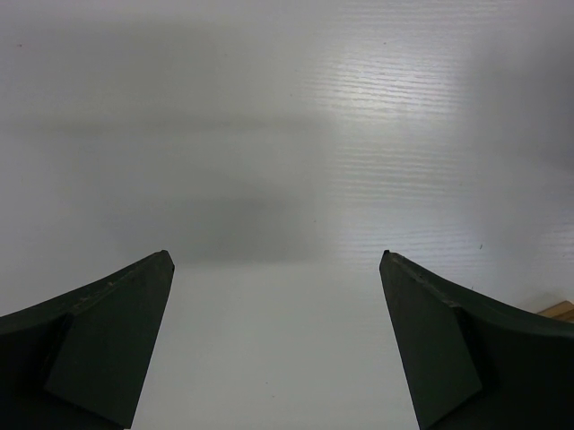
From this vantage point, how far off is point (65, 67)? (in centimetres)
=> 20.6
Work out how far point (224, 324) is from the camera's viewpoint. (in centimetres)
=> 27.2
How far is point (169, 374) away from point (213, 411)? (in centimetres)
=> 5.4
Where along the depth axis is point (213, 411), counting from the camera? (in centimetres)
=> 30.5
